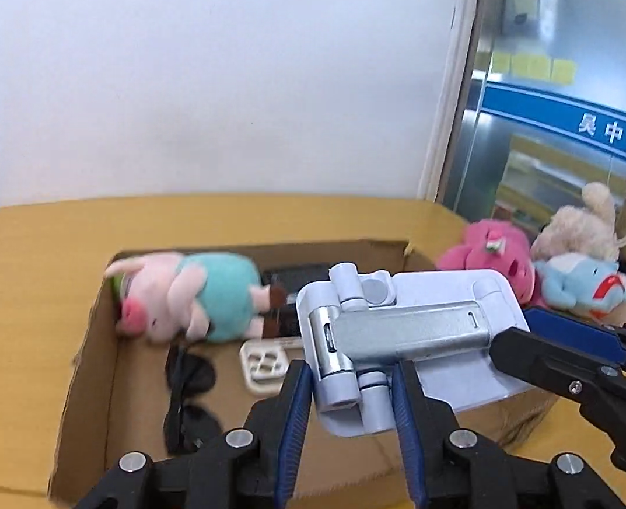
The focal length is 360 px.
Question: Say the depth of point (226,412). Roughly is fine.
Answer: 32 cm

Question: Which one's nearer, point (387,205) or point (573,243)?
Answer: Point (573,243)

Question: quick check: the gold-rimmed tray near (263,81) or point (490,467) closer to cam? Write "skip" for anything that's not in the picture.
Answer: skip

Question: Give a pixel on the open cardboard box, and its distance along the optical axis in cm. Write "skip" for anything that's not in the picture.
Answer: (81,430), 21 cm

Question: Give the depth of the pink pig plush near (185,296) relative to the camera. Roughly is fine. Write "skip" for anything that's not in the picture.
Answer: 36 cm

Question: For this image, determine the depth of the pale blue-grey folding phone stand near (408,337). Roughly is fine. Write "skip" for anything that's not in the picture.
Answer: 12 cm

